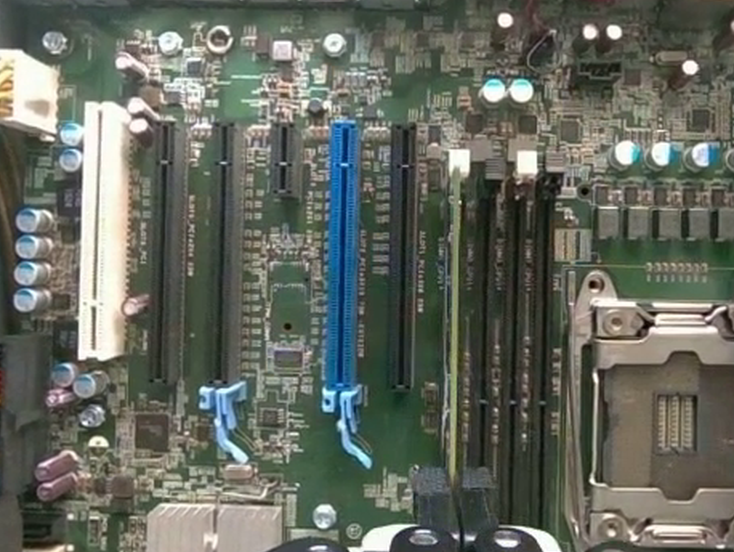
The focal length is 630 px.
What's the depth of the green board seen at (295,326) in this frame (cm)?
22.6

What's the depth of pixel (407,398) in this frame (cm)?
22.3

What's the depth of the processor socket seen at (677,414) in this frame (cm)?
21.1

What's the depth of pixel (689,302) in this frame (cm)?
21.1

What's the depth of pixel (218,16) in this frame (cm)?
22.7

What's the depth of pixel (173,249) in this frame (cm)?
22.3

